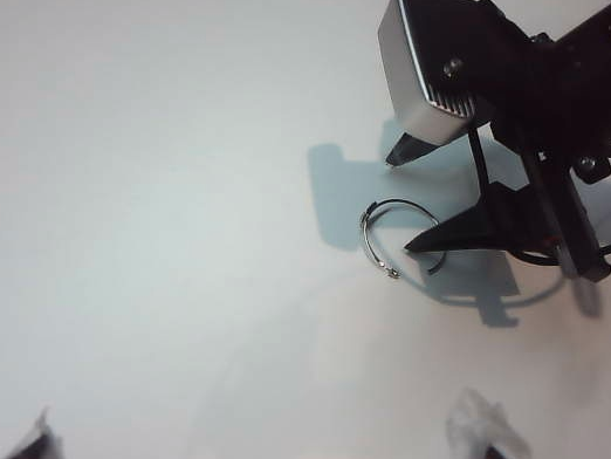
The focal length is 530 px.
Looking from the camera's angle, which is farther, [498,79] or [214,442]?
[214,442]

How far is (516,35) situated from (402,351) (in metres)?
0.16

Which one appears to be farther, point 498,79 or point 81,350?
point 81,350

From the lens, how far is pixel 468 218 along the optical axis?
269 millimetres

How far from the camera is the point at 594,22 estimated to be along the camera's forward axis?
0.23m

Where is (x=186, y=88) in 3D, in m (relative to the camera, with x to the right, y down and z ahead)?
(-0.081, -0.096, 0.366)

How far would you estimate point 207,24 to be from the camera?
15.97 inches

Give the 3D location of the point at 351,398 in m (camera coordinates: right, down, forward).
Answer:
(0.023, 0.085, 0.264)

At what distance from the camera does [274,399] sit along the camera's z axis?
25.8cm

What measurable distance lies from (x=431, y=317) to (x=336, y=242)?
2.72 inches

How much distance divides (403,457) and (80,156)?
0.810ft

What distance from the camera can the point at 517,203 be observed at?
9.75 inches

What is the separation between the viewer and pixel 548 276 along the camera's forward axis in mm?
324

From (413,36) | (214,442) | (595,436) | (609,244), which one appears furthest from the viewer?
(609,244)

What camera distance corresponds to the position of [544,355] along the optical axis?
294 mm

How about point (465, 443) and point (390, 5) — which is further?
point (465, 443)

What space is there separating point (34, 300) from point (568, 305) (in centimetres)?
29.6

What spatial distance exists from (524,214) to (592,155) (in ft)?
0.13

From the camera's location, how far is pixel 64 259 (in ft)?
0.93

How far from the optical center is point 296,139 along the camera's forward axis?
355 millimetres

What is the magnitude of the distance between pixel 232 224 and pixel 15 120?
0.15m

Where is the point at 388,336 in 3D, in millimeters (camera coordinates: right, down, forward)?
(45, 58, 286)

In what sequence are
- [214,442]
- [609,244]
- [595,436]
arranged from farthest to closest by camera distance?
[609,244]
[595,436]
[214,442]
